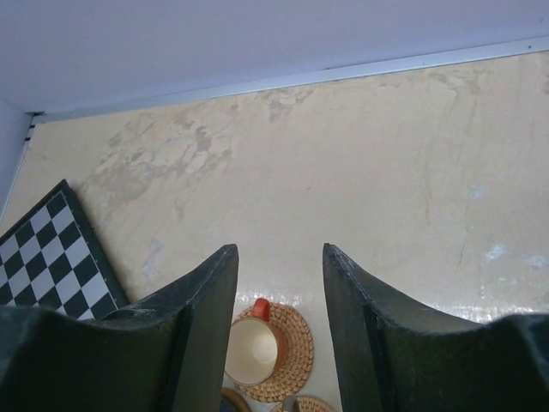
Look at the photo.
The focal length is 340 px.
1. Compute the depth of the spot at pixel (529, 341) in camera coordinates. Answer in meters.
0.032 m
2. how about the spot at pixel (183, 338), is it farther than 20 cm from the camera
no
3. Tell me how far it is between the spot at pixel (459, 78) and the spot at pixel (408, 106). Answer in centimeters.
7.1 cm
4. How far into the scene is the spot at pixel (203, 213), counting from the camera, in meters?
0.477 m
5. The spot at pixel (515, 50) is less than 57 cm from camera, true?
yes
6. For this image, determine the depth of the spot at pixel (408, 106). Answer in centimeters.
43.5 cm
